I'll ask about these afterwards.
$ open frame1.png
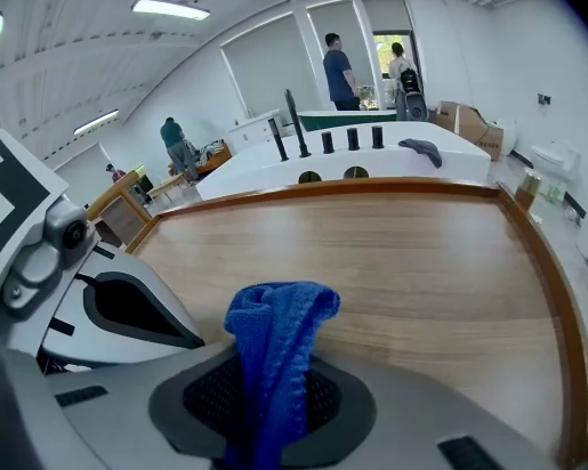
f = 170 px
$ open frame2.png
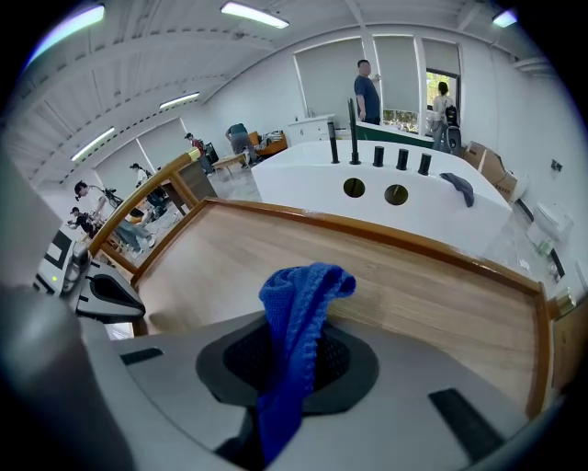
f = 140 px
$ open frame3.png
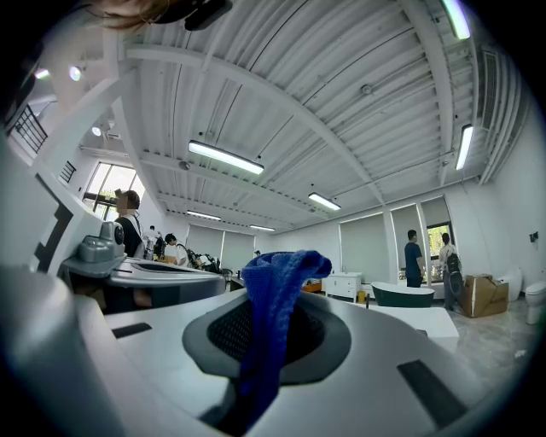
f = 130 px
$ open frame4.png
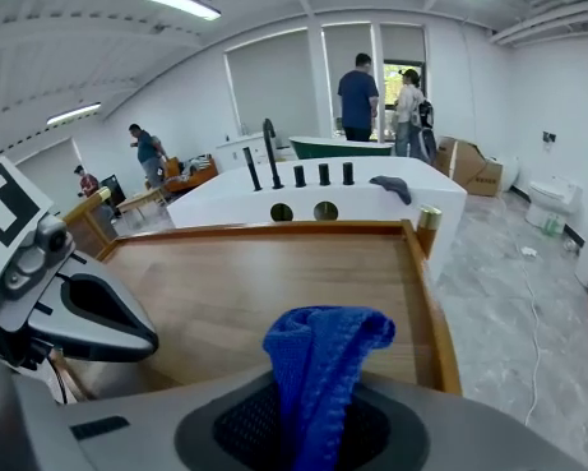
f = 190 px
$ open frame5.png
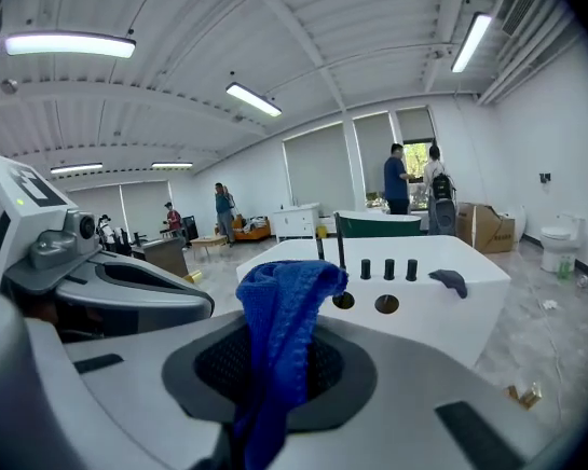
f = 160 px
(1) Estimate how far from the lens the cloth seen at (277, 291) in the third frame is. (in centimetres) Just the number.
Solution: 7.3
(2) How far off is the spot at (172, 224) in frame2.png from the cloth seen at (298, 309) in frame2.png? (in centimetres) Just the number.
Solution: 308.1
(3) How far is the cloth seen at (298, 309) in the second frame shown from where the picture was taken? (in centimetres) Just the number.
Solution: 7.6
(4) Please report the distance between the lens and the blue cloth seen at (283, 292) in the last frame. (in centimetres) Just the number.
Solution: 8.5
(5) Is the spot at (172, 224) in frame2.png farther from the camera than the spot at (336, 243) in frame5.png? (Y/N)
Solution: Y
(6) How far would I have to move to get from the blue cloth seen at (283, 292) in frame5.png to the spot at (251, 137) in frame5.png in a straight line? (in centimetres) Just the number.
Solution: 470.2
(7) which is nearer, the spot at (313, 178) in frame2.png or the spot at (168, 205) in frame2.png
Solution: spot at (313, 178) in frame2.png
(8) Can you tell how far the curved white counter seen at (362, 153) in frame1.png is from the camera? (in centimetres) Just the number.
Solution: 67.0
